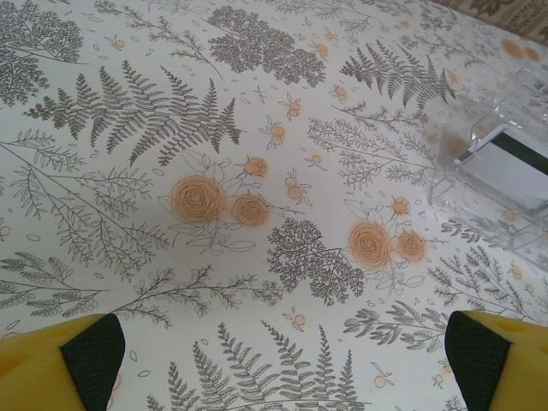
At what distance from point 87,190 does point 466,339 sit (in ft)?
0.778

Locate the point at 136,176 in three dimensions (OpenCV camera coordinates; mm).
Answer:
(-104, -22, 246)

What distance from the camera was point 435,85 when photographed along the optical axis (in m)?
0.402

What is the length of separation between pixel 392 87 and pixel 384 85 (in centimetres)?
1.1

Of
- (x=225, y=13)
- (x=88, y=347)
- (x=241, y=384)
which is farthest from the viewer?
(x=225, y=13)

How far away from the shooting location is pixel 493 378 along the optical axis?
0.074 metres

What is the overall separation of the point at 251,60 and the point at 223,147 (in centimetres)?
10.8

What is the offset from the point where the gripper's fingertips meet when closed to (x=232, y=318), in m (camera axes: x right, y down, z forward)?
(-0.032, 0.042, 0.133)

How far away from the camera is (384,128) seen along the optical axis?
34.5 centimetres

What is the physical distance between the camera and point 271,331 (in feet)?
0.758

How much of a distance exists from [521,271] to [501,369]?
31.9cm

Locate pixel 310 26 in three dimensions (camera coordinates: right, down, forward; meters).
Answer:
(0.038, -0.202, 0.374)

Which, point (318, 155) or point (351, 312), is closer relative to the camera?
point (351, 312)

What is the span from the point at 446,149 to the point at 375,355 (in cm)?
23.6

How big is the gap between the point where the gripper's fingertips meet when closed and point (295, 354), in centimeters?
15.3

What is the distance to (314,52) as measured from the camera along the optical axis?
1.176 feet

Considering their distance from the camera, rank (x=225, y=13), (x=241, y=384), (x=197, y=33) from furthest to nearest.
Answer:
(x=225, y=13)
(x=197, y=33)
(x=241, y=384)

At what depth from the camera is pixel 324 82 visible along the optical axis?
1.131ft

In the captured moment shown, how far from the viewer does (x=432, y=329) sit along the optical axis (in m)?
0.269

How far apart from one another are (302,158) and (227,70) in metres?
0.111

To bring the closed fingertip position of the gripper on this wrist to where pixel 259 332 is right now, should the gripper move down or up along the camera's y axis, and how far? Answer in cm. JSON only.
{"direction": "down", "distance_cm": 5.2}

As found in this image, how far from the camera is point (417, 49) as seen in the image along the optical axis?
1.378 feet

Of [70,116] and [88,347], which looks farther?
[70,116]

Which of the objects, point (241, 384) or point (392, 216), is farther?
point (392, 216)

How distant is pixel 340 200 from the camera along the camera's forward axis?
292 mm

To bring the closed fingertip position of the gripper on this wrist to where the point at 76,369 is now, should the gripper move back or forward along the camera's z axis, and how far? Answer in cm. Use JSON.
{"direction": "back", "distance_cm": 1.8}

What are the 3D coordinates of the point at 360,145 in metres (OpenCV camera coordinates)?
(0.081, -0.059, 0.325)
